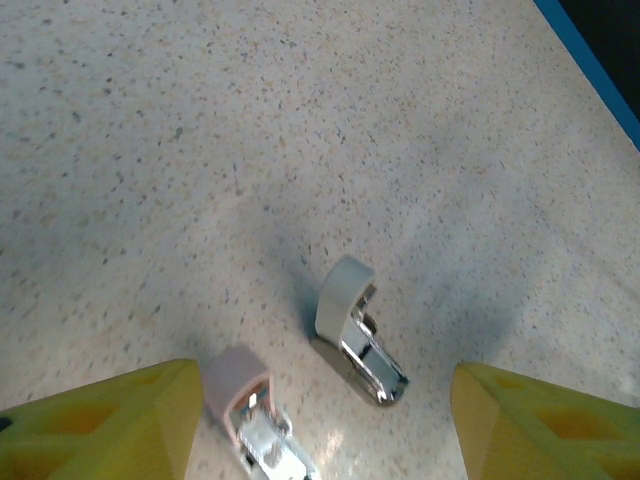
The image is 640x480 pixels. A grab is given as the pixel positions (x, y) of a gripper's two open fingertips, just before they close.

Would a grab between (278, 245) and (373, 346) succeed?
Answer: Yes

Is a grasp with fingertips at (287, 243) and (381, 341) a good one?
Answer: Yes

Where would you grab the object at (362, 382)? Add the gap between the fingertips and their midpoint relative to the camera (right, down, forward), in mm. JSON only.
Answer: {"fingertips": [[293, 355], [375, 261]], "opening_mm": 62, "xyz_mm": [8, 30, 181]}

